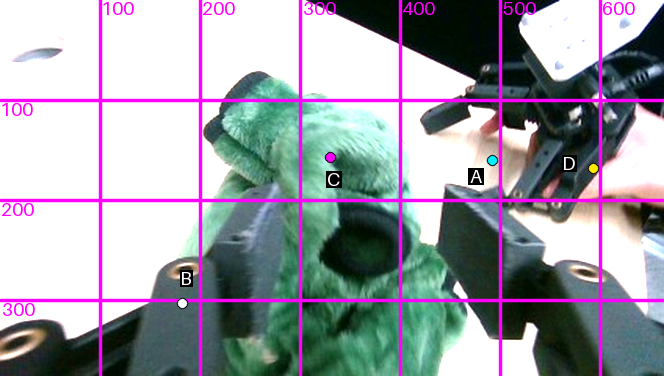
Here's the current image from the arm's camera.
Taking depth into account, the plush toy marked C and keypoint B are 0.090 meters apart.
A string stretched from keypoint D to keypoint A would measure 0.097 meters.
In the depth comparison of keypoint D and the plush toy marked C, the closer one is the plush toy marked C.
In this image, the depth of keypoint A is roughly 0.302 meters.
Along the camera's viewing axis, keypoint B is 0.056 meters out.
